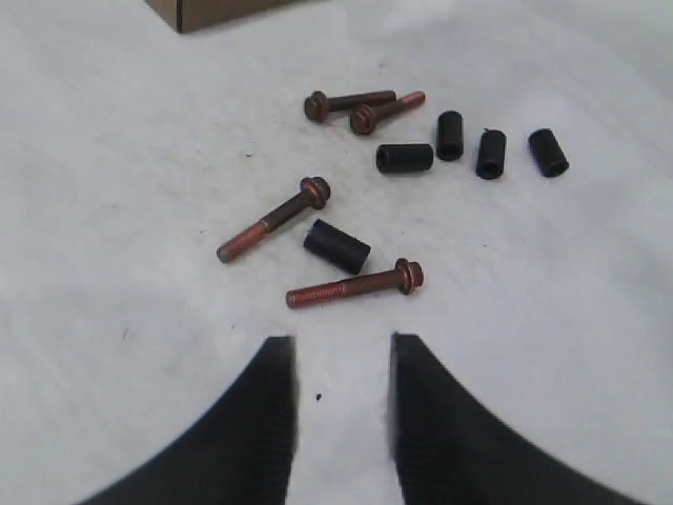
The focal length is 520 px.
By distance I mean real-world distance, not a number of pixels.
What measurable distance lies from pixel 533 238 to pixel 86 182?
260mm

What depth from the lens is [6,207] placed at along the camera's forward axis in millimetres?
248

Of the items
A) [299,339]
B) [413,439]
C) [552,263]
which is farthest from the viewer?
[552,263]

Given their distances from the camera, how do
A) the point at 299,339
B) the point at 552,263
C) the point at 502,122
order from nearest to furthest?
the point at 299,339 < the point at 552,263 < the point at 502,122

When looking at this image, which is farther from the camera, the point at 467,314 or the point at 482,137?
the point at 482,137

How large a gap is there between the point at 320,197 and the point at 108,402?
0.143m

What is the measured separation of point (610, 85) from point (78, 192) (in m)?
0.434

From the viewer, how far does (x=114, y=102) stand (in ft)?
0.991

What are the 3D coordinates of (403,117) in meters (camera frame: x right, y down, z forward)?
(0.046, -0.079, 0.362)

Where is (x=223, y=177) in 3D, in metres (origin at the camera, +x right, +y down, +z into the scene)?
(-0.064, -0.030, 0.291)

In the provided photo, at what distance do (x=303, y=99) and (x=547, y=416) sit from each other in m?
0.236

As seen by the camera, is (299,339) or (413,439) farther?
(299,339)

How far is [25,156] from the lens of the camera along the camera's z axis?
26.6 centimetres

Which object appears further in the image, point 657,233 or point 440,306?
point 657,233

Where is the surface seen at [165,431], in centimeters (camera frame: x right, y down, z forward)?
(-6.9, 8.2, 21.1)

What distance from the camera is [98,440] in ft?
0.668

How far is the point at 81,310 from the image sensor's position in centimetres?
22.9

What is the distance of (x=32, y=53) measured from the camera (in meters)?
0.308

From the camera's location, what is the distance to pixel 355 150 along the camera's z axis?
0.330 m

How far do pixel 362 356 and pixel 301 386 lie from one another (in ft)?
0.112

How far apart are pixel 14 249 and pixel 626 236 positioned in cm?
35.9

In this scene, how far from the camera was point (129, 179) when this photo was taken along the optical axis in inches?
10.79

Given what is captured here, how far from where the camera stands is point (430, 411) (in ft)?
0.276
